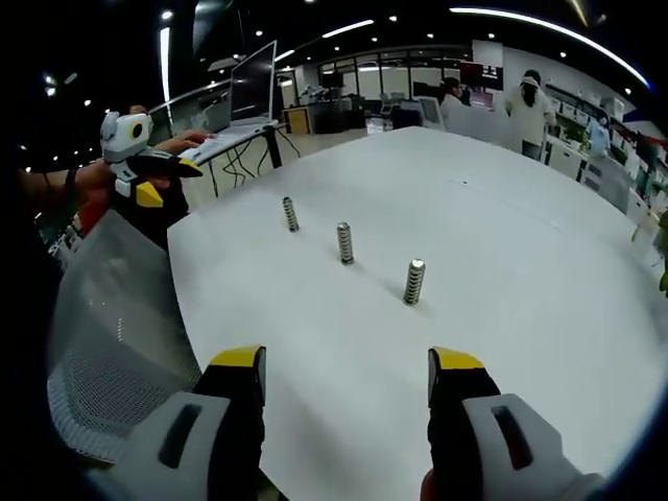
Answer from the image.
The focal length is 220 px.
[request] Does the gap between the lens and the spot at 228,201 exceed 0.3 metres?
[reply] Yes.
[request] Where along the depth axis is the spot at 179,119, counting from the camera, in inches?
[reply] The camera is 146.3 inches from the spot at 179,119.
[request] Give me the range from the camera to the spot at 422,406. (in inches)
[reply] That's 5.7 inches.
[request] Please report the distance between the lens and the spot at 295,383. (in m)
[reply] It's roughly 0.175 metres from the lens.
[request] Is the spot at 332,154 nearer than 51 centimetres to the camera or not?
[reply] No.
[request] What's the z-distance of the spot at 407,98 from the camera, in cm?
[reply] Maybe 443.4 centimetres.
